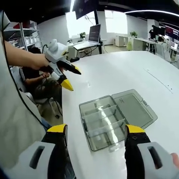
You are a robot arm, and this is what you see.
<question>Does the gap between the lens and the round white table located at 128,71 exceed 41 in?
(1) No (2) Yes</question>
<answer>(1)</answer>
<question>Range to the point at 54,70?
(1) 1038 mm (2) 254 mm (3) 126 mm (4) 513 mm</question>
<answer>(2)</answer>
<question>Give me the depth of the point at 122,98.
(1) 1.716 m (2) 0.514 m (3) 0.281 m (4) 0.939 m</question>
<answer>(3)</answer>
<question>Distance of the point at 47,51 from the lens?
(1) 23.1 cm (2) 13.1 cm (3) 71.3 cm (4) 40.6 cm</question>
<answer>(1)</answer>
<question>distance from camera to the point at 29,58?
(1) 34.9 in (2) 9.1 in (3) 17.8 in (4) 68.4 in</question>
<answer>(2)</answer>
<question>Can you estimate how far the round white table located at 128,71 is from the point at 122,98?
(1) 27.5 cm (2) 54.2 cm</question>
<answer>(1)</answer>
